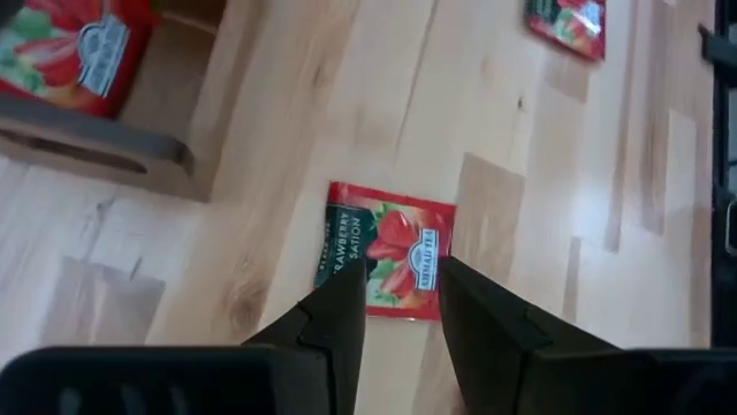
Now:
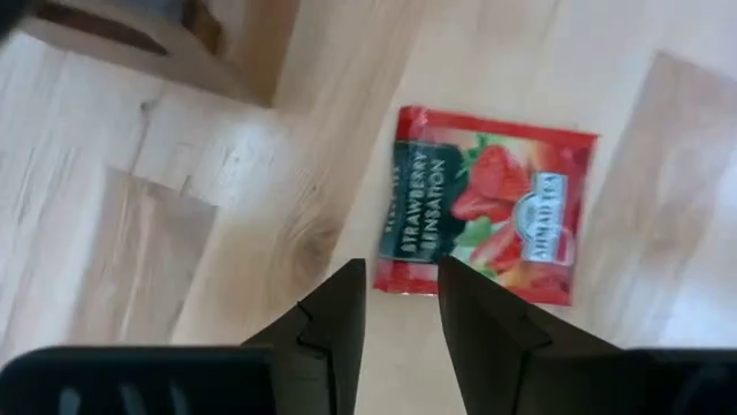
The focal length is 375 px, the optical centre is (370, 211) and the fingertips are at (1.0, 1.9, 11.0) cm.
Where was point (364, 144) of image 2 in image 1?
[280, 227]
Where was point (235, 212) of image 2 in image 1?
[180, 285]
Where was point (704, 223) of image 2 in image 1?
[509, 263]
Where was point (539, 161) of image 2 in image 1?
[422, 221]
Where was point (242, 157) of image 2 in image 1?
[186, 241]
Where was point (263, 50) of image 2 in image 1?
[208, 164]
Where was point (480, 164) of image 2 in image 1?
[384, 222]
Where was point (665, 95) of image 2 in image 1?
[478, 180]
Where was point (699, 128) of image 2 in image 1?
[496, 202]
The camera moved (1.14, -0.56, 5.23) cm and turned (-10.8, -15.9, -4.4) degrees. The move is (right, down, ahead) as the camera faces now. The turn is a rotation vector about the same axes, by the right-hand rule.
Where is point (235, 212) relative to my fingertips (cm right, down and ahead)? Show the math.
In image 1: (180, 285)
Lens distortion: small
Without the rotation = (180, 285) rotated by (10.8, 15.9, 4.4) degrees = (297, 200)
Parallax in x = 297 - 235 = 62 px
Pixels from centre = 297 - 370 = -73 px
Depth = (focal length × move right - pixels from centre × move ahead) / parallax = (375 × 1.14 - (-73) × 5.23) / 62 = (427.5 - (-381.79)) / 62 = 809.29 / 62 = 13.1 cm
Right of the camera = (x - centre x) × depth / focal length = (235 - 370) × 13.1 / 375 = -4.7 cm
Down from the camera = (y - centre y) × depth / focal length = (212 - 211) × 13.1 / 375 = 0.0 cm
From the fingertips = (right, down, depth) - fingertips = (-4.7, 0.0, 13.1) - (1.0, 1.9, 11.0) = (-5.7, -1.9, 2.1) cm
Would closing now pinch that exact spot? no
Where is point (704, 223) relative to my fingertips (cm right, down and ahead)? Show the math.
In image 1: (509, 263)
Lens distortion: small
Without the rotation = (509, 263) rotated by (10.8, 15.9, 4.4) degrees = (640, 211)
Parallax in x = 640 - 704 = -64 px
Pixels from centre = 640 - 370 = 270 px
Depth = (focal length × move right - pixels from centre × move ahead) / parallax = (375 × 1.14 - 270 × 5.23) / (-64) = (427.5 - 1412.1) / (-64) = -984.6 / (-64) = 15.4 cm
Right of the camera ≈ 13.9 cm
Down from the camera ≈ 0.5 cm
From the fingertips = (right, down, depth) - fingertips = (13.9, 0.5, 15.4) - (1.0, 1.9, 11.0) = (12.9, -1.4, 4.4) cm
Would closing now pinch that exact spot? no
